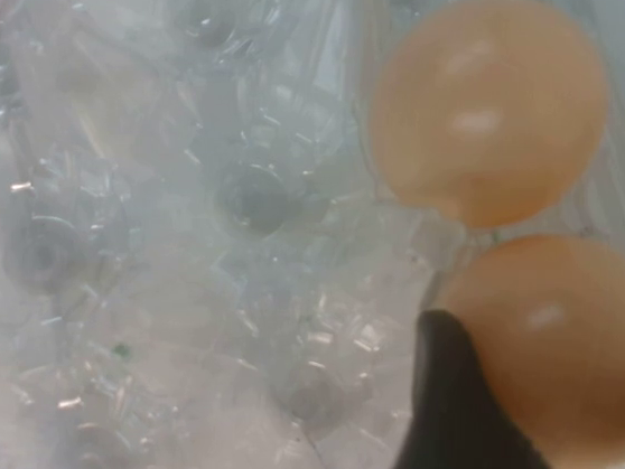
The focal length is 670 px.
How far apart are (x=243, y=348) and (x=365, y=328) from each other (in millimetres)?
30

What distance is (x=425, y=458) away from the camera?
7.0 centimetres

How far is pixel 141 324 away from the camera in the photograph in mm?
167

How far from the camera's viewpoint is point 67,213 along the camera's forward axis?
167 mm

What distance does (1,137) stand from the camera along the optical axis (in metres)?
0.17

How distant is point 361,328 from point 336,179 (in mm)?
37

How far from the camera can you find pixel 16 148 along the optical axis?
168mm

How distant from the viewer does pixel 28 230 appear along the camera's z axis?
16.6 cm

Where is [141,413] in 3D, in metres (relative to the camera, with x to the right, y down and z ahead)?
(-0.042, 0.044, 0.166)

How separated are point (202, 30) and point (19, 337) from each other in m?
0.09

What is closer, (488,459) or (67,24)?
(488,459)

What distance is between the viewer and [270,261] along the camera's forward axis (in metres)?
0.17

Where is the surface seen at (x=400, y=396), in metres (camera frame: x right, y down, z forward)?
(0.021, 0.039, 0.161)

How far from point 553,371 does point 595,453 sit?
16 millimetres

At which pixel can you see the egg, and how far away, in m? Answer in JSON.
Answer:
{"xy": [562, 348], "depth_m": 0.119}

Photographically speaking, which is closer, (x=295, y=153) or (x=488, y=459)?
(x=488, y=459)

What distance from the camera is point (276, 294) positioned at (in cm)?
16.5

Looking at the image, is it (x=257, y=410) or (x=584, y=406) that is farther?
(x=257, y=410)
